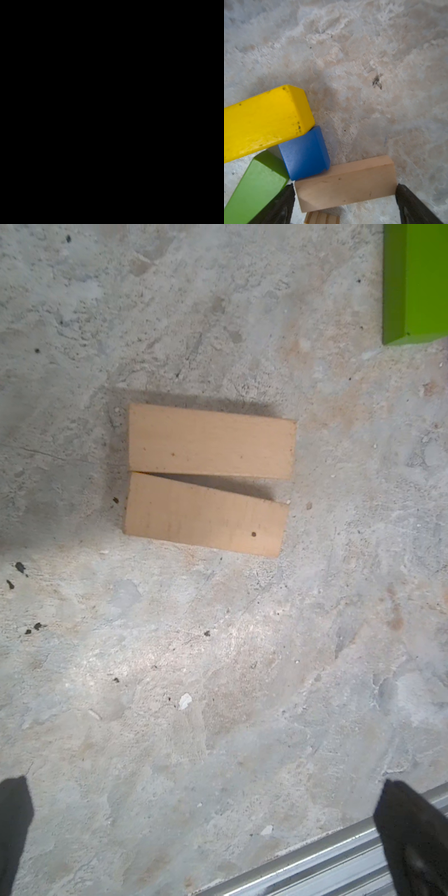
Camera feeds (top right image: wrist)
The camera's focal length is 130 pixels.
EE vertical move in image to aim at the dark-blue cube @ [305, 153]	up
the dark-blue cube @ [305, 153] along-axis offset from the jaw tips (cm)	0.8
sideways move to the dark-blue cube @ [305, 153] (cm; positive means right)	-2.6
